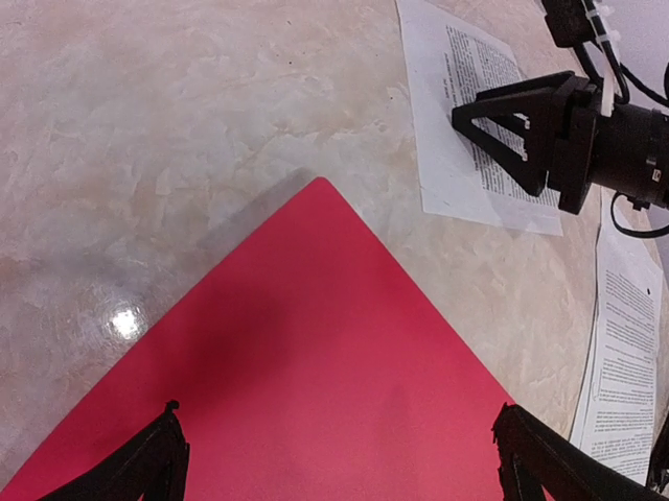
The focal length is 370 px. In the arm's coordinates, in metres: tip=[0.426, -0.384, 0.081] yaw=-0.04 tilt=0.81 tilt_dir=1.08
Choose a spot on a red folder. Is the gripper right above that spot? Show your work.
Red folder: pixel (324, 385)
Spot straight below the gripper: (279, 403)
Gap right in the image ≈ 0.021 m
Gap up in the image ≈ 0.007 m
Image right, in the arm's axes = (cos(yaw), sin(yaw)) = (cos(-0.04), sin(-0.04)) = (0.999, -0.040)
Image up, in the arm's axes = (-sin(yaw), cos(yaw)) = (0.040, 0.999)
Move = gap right × image right + gap up × image up = 0.021 × (0.999, -0.040) + 0.007 × (0.040, 0.999) = (0.021, 0.006) m
New position = tip + move = (0.426, -0.384) + (0.021, 0.006) = (0.447, -0.378) m
Length of the move = √(0.021² + 0.006²) = 0.022 m
Lined up (within 0.02 m)? 0.022 ≥ 0.02, so no
